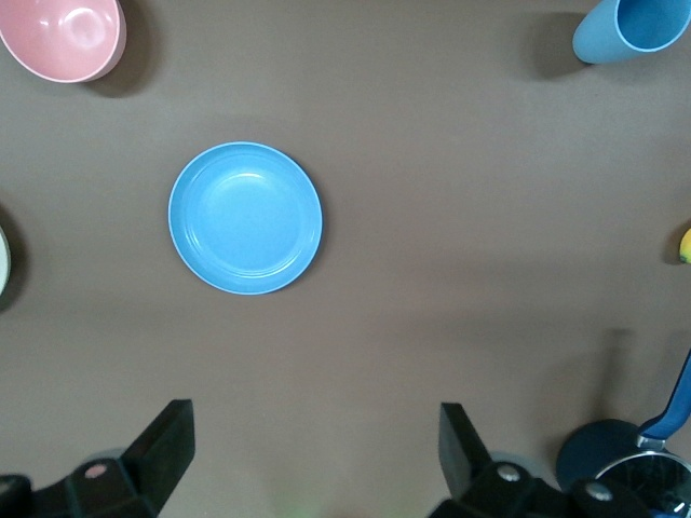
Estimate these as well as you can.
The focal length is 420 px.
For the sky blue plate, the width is 20.0 centimetres.
